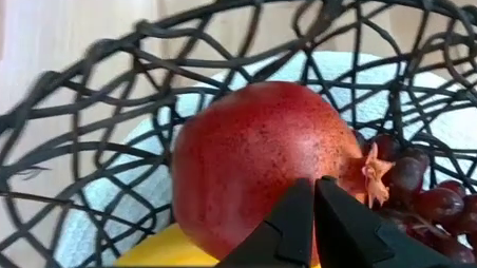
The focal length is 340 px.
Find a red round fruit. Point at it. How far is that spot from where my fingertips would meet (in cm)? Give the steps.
Where the fingertips would meet: pixel (318, 195), depth ~ 10.9 cm
Red round fruit: pixel (256, 151), depth ~ 11.9 cm
Ahead = object depth - fingertip depth = 11.9 - 10.9 = 1.0 cm
Right of the fingertips ~ -2.1 cm
Down from the fingertips ~ -1.4 cm
Distance = sqrt(ahead**2 + right**2 + down**2) = sqrt(1.0**2 + (-2.1)**2 + (-1.4)**2) = 2.7 cm
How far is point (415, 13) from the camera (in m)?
0.26
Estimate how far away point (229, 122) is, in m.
0.12
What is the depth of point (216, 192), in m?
0.12
